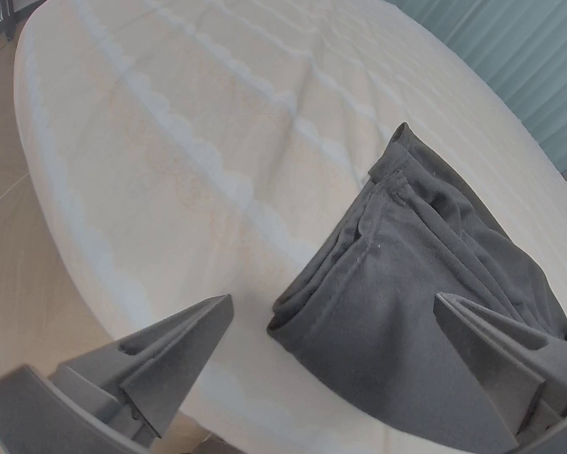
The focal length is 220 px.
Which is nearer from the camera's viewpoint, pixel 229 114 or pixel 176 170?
pixel 176 170

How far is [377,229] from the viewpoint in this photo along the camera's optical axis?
0.13 meters

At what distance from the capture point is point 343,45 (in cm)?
23.3

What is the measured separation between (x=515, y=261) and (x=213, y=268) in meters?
0.26

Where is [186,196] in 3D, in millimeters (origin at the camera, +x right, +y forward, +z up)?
(-51, 113, 15)

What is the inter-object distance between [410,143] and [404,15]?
1.08 metres

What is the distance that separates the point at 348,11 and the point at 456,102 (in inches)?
12.31

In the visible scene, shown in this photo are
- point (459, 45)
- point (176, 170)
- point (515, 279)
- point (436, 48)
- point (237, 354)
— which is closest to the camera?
point (237, 354)

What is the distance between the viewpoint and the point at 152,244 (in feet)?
0.33

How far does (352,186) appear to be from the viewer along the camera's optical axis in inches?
5.80

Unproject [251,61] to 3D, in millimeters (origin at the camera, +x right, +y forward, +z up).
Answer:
(-35, 167, 145)

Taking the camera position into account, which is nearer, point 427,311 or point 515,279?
point 427,311

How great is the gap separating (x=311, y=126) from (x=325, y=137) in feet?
0.04

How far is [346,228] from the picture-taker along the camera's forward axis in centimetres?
12.6

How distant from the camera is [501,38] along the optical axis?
569mm

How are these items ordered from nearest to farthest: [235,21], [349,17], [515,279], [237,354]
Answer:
[237,354]
[515,279]
[235,21]
[349,17]

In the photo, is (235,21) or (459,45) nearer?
(235,21)

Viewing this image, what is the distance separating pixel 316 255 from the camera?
12.0cm

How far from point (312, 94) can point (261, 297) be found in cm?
16.7

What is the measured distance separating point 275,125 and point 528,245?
0.36m

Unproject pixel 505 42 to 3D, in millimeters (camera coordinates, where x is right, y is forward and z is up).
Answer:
(1238, 569, 1037)

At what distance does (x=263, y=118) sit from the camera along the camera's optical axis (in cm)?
14.5

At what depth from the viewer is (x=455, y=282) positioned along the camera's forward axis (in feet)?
0.41
